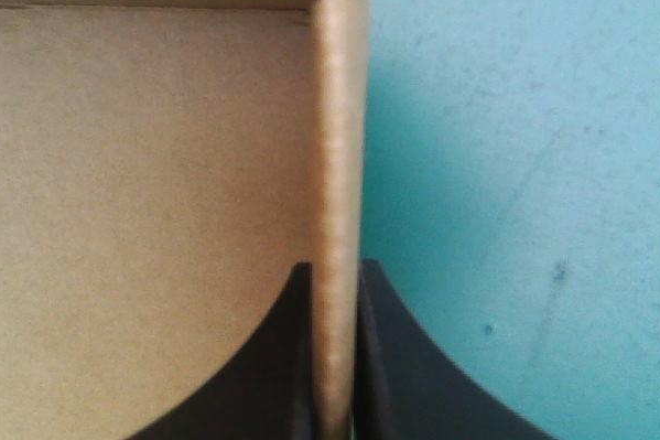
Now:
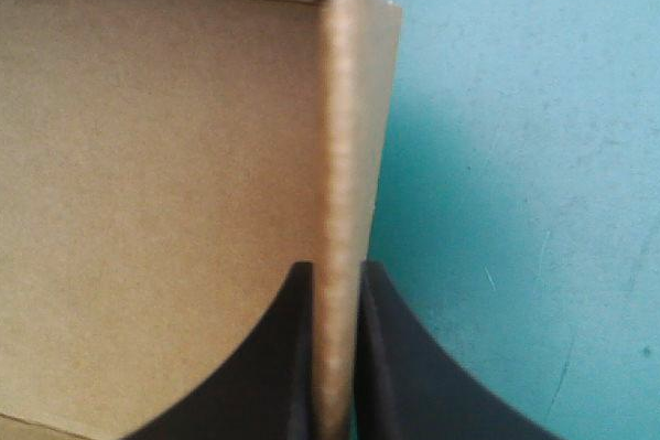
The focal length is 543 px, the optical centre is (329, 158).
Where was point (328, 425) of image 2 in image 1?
moved
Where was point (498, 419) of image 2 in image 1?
on the gripper
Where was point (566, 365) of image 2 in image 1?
hidden
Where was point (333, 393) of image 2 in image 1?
moved
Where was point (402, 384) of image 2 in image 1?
on the gripper
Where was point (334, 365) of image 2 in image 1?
moved
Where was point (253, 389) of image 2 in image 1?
on the gripper
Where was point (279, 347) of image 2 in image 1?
on the gripper
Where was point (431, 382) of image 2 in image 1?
on the gripper
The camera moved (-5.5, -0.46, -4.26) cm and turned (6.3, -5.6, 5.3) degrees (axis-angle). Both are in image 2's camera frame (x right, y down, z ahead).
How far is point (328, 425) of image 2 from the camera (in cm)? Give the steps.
Match in image 1: it moved, so can't triangulate
Depth ≈ 10.1 cm
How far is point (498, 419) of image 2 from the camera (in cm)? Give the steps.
Match in image 1: it moves with the camera, so can't triangulate
Depth ≈ 6.6 cm
